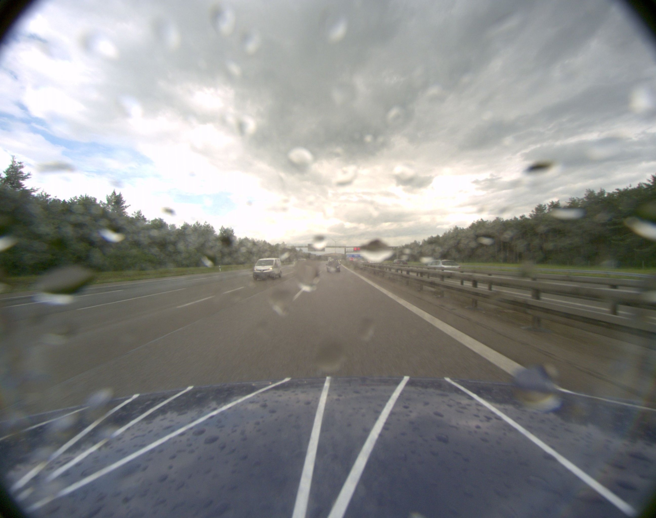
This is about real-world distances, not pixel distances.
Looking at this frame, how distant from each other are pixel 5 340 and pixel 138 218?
177 ft

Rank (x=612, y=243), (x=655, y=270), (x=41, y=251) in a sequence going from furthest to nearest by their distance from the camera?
1. (x=612, y=243)
2. (x=655, y=270)
3. (x=41, y=251)

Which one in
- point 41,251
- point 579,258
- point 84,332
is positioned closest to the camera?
point 84,332

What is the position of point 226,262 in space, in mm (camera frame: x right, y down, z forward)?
(-28418, 275, 63487)

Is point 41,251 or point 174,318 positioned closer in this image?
point 174,318

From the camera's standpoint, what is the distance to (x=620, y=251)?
120 ft

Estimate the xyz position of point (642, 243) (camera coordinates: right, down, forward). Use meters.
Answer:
(46.97, -2.75, 34.50)

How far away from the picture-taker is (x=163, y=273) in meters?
33.6

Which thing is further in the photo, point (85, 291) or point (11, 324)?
point (85, 291)

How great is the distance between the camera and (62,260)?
23.7m

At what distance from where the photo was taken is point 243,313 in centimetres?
741

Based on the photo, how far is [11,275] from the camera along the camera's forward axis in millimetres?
20906

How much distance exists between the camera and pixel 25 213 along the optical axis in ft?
77.1

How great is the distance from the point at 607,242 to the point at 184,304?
226ft

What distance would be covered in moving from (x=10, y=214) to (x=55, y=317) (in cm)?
2930

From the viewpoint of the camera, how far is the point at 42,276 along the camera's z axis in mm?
21978

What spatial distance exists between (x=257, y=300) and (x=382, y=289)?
255 inches

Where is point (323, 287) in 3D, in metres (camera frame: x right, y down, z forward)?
(-0.33, 1.53, 13.49)

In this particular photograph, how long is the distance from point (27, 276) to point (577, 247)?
254 feet

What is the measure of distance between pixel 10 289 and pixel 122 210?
20171 millimetres

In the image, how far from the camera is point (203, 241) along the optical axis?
5644 centimetres

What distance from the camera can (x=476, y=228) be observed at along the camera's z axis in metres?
76.2

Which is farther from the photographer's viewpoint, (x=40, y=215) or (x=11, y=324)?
(x=40, y=215)
